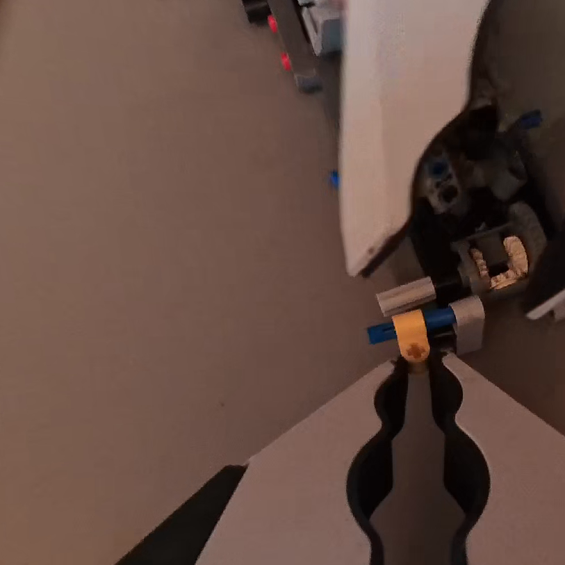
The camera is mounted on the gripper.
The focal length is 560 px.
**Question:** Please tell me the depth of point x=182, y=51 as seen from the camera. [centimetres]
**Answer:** 23.2 centimetres

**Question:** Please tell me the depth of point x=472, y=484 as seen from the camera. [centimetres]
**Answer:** 9.2 centimetres

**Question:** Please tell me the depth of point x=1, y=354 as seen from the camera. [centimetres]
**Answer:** 19.1 centimetres

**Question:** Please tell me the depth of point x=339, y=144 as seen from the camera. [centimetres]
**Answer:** 20.4 centimetres

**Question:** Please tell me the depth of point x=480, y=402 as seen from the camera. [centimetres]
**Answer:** 10.2 centimetres

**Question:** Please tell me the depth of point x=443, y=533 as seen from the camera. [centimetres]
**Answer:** 13.9 centimetres

